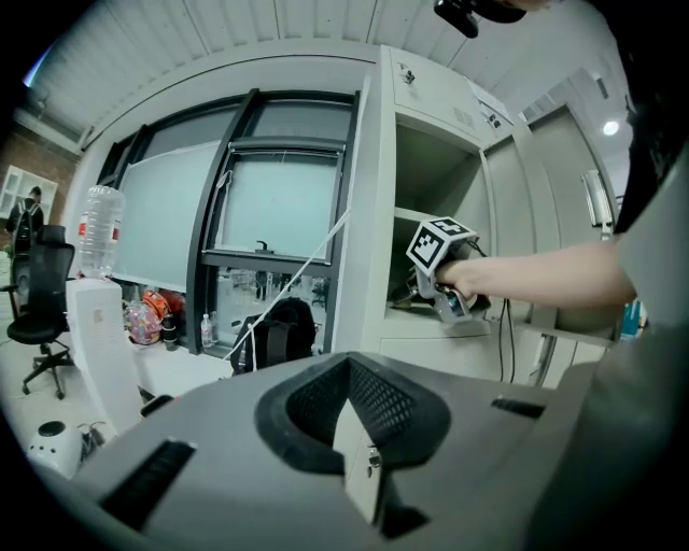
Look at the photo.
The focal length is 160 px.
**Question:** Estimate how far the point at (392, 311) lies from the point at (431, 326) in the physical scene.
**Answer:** roughly 81 millimeters

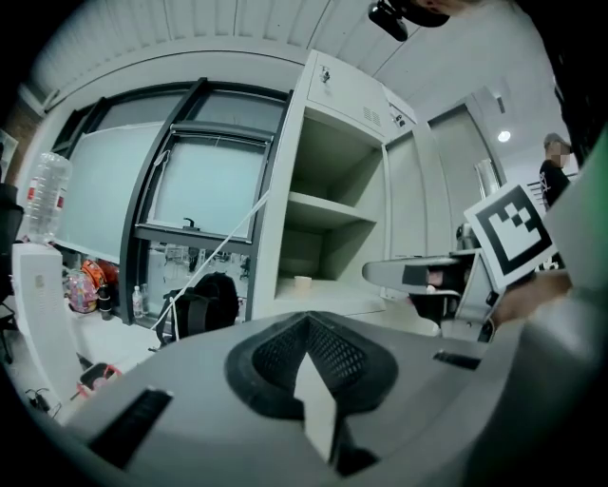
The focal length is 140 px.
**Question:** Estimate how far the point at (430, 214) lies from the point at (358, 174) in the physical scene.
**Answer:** roughly 328 millimeters

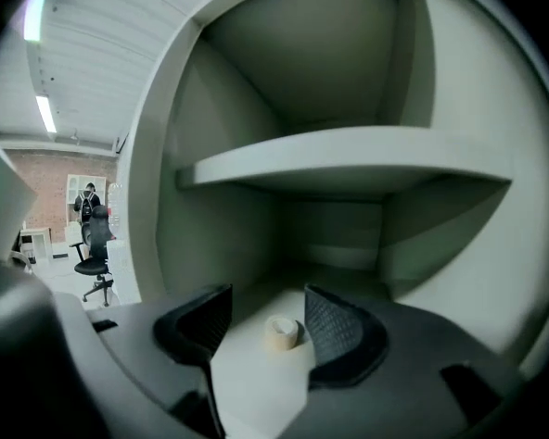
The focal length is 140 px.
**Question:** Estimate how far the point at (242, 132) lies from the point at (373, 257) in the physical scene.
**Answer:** roughly 457 millimeters

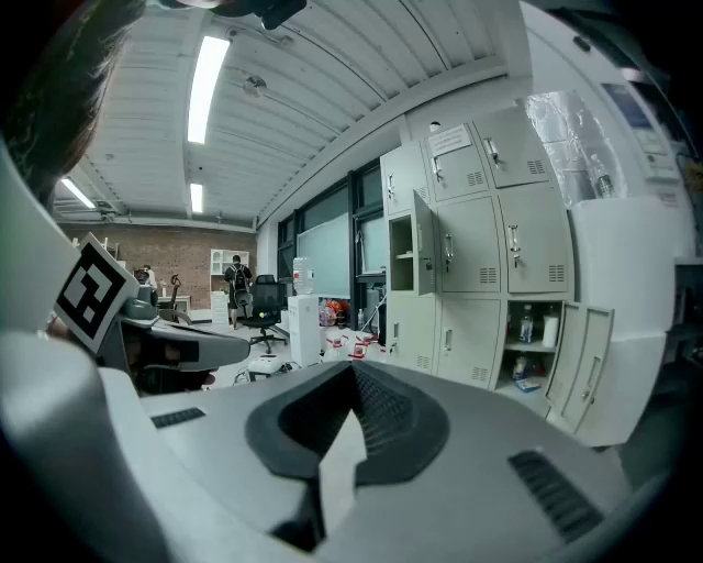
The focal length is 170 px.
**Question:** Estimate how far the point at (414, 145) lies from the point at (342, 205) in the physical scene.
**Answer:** roughly 1734 millimeters

